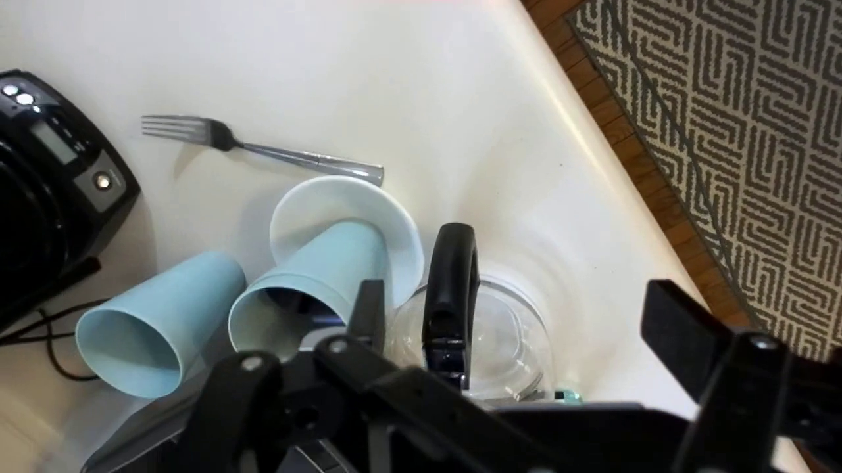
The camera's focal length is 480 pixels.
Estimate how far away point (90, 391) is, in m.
0.56
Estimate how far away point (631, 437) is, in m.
0.09
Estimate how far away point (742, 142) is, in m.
1.22
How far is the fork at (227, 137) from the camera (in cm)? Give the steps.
Actual size ≈ 22.9 cm
Edge pixels: (141, 118), (383, 172)
Size in the image = √((383 - 141)² + (172 - 118)²) = 248 px
Depth = focal length × actual size / size in the image = 480 × 22.9 / 248 = 44.3 cm
